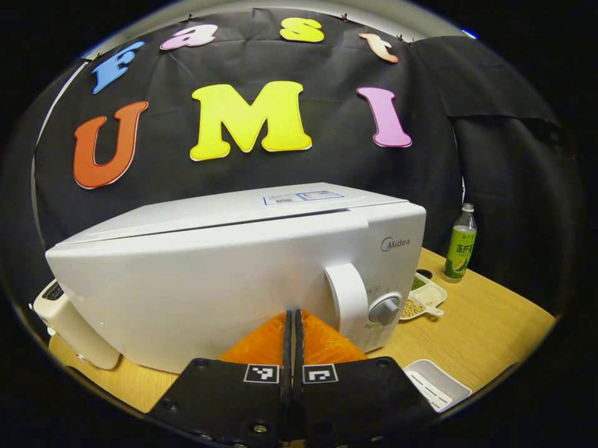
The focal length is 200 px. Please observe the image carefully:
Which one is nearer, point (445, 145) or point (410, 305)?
point (410, 305)

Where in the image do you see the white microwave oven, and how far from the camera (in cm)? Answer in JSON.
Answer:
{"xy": [225, 280], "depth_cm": 11.6}

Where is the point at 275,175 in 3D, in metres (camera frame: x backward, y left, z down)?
(-0.524, 0.065, -0.149)

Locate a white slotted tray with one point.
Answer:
(436,384)

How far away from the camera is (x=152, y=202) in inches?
16.44

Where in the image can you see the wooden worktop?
(481, 323)

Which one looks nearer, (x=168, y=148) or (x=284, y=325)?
(x=284, y=325)

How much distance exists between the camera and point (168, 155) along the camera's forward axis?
1.357 feet

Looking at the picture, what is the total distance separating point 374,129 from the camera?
21.88 inches

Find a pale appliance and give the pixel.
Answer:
(71, 330)

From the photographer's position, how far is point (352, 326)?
0.394 feet

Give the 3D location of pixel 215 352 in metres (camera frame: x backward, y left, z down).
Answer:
(-0.135, 0.077, 0.134)

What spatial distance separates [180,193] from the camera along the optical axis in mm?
446

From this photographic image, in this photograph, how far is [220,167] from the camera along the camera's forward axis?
47.3 cm

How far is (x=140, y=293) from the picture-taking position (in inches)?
4.11

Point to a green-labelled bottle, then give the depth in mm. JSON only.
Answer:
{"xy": [459, 246], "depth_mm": 314}

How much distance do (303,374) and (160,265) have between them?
0.109m

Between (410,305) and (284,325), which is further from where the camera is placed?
(410,305)

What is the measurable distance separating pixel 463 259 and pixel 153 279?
19.72 inches

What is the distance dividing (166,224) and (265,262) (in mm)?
93

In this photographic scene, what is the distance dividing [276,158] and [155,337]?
1.694ft

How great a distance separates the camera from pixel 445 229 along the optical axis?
1.947ft
